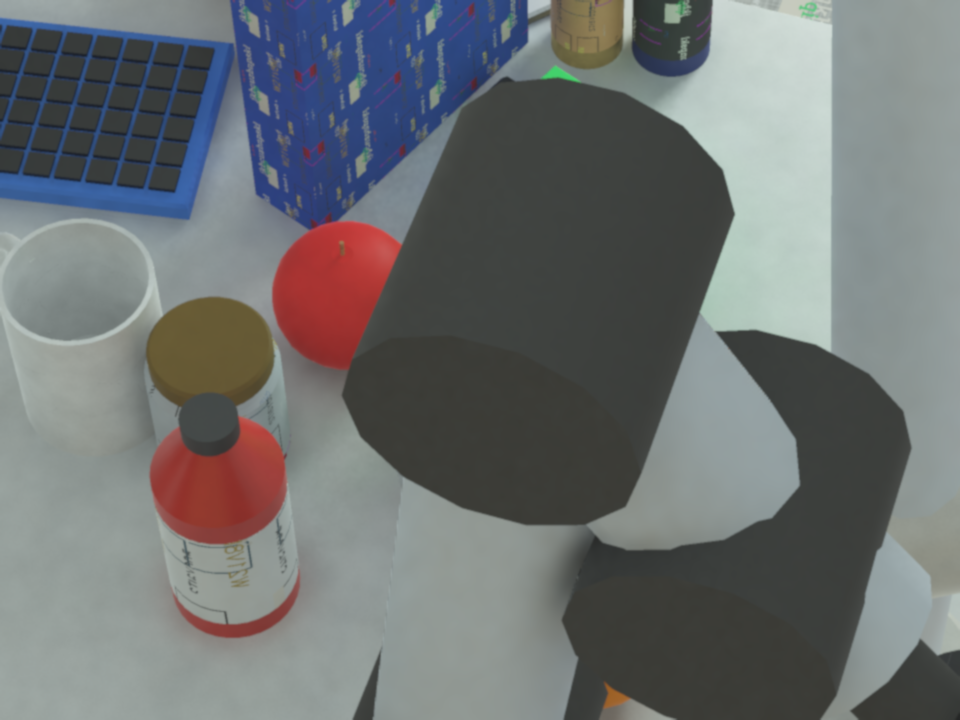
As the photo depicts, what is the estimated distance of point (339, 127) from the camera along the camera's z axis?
172.5 cm

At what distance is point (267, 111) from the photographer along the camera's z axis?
5.632 feet

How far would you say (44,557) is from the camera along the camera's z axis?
165.7cm

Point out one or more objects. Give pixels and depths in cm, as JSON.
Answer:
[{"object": "mug", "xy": [76, 303], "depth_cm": 171.1}]

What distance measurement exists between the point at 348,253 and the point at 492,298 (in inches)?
25.92

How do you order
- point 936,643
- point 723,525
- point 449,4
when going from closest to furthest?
point 723,525 → point 936,643 → point 449,4

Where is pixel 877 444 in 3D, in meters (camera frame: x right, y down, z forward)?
(0.155, 0.033, 1.183)

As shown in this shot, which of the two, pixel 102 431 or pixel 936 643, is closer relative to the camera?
pixel 936 643

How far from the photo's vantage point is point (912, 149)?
1.26 meters

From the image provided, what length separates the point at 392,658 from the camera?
1.28 meters

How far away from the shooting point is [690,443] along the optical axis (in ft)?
3.61

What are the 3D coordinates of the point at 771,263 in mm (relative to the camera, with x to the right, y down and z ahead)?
(169, -56, 1761)

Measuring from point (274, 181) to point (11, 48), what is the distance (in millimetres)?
203

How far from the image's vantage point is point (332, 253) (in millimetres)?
1675

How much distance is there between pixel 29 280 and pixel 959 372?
0.56 metres

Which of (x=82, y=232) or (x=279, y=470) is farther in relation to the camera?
(x=82, y=232)

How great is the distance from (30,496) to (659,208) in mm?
706

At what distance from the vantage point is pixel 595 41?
6.000 feet
